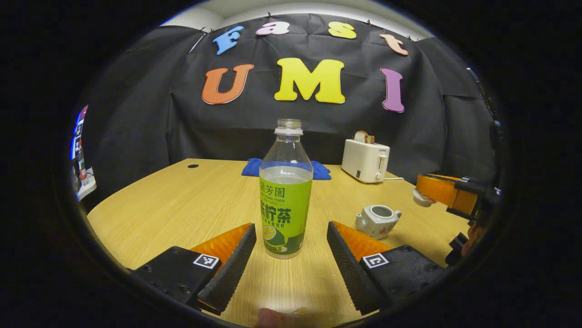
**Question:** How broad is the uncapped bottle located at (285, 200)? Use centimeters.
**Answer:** 5.1

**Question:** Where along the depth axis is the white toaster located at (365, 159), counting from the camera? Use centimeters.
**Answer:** 44.2

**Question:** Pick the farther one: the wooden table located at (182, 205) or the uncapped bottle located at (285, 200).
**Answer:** wooden table

